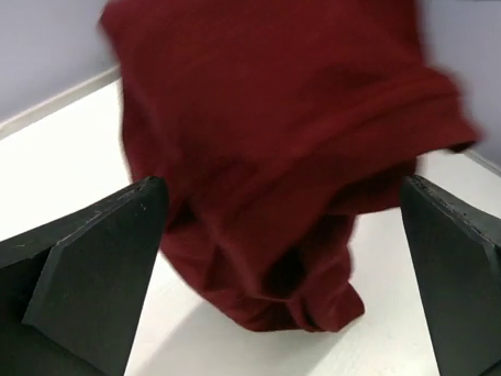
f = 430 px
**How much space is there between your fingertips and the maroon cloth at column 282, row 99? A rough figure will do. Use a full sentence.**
The Euclidean distance from the gripper fingertips to the maroon cloth at column 282, row 99 is 3 cm.

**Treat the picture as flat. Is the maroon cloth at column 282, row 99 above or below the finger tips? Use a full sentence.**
The maroon cloth at column 282, row 99 appears above the finger tips in the picture.

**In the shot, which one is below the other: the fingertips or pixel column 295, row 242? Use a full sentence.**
Pixel column 295, row 242 appears below the fingertips in the shot.

